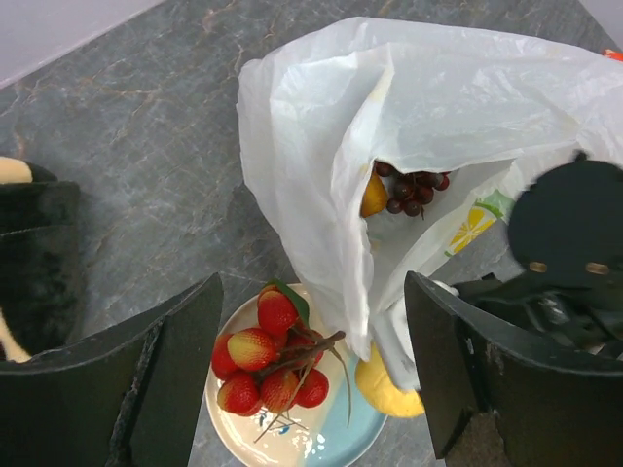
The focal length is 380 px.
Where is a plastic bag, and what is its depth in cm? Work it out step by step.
Location: (414, 96)
Edge pixels: (278, 233), (530, 38)
Size in the image = sqrt((530 - 278)**2 + (233 - 38)**2) = 319 px
Physical size ~ 28.2 cm
Depth = focal length * physical size / size in the image = 380 * 28.2 / 319 = 33.6 cm
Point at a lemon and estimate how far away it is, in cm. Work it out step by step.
Location: (394, 403)
Edge pixels: (360, 360), (409, 417)
Size in the image = sqrt((409 - 360)**2 + (417 - 360)**2) = 75 px
Physical size ~ 6.6 cm
Depth = focal length * physical size / size in the image = 380 * 6.6 / 75 = 33.4 cm
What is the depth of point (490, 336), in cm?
8.5
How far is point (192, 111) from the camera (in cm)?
46.5
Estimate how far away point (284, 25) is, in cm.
50.3
